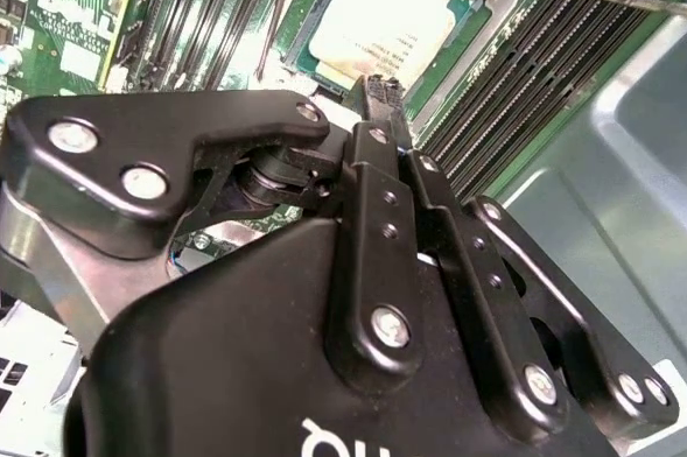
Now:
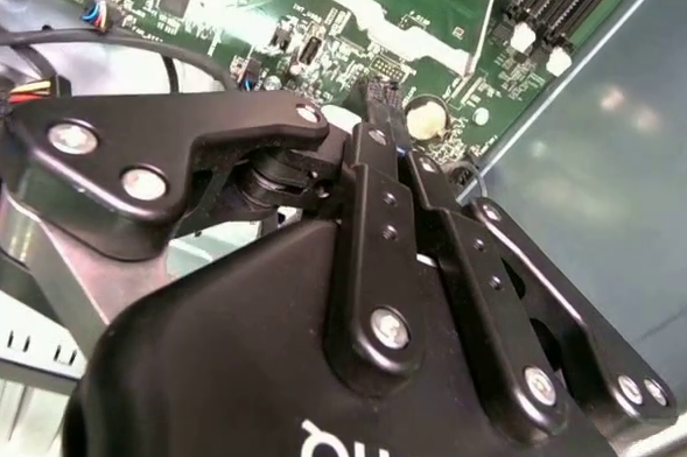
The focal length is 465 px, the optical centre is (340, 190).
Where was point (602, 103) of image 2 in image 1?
hidden
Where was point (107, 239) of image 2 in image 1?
on the gripper
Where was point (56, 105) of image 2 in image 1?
on the gripper
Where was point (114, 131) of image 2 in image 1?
on the gripper
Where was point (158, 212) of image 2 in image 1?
on the gripper
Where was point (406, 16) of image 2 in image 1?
hidden
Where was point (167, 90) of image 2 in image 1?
hidden
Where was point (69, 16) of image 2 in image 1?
hidden
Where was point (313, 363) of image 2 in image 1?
on the gripper
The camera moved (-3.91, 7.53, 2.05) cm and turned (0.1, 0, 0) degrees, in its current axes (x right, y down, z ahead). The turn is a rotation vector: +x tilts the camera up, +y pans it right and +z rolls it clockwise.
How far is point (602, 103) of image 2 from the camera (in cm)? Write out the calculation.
Match in image 1: hidden, so can't triangulate
Estimated depth ≈ 18.4 cm
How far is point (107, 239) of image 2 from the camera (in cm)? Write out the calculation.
Match in image 1: it moves with the camera, so can't triangulate
Estimated depth ≈ 7.0 cm
